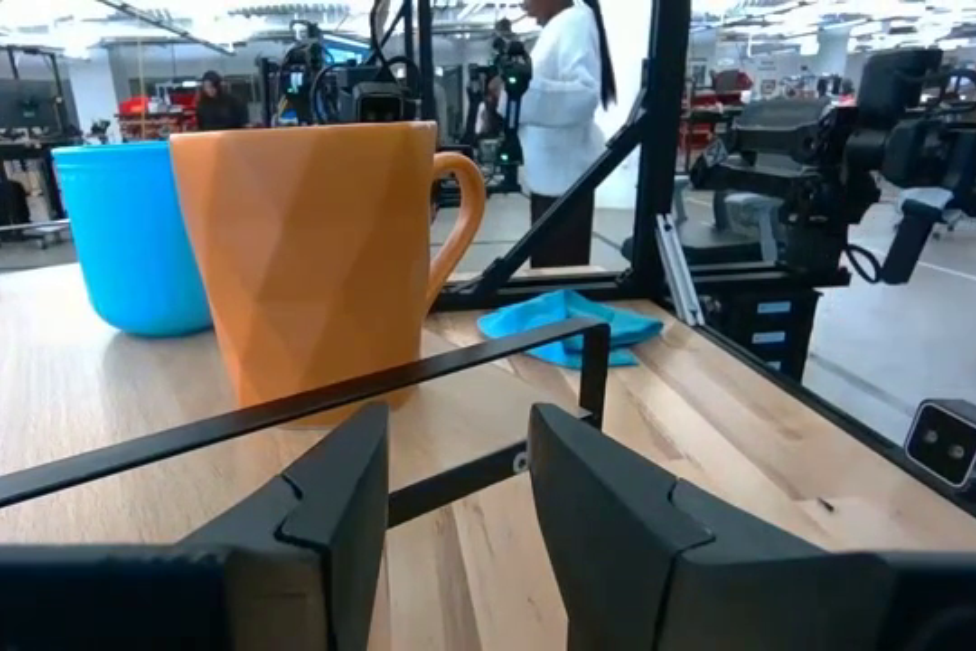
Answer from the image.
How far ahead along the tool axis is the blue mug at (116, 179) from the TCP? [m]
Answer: 0.179 m
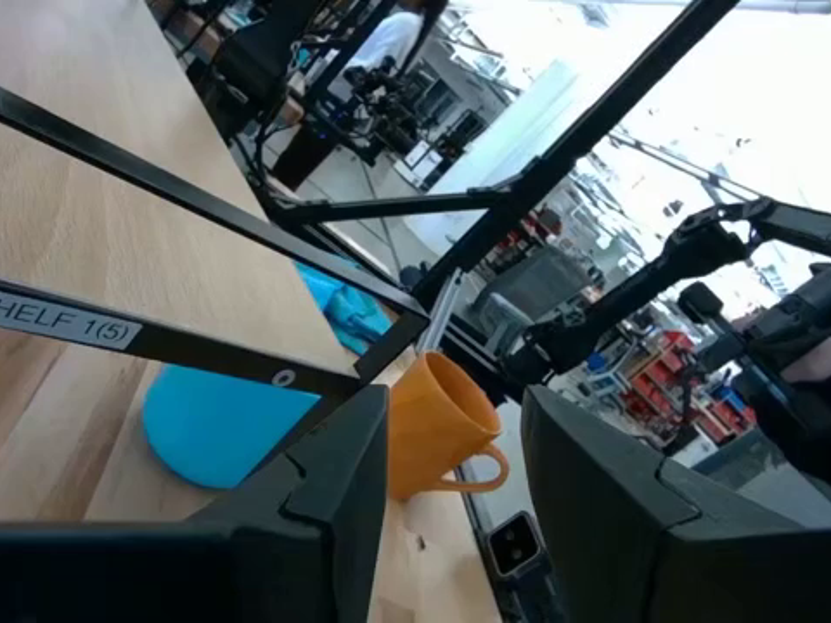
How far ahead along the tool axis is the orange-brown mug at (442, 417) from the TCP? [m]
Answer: 0.275 m
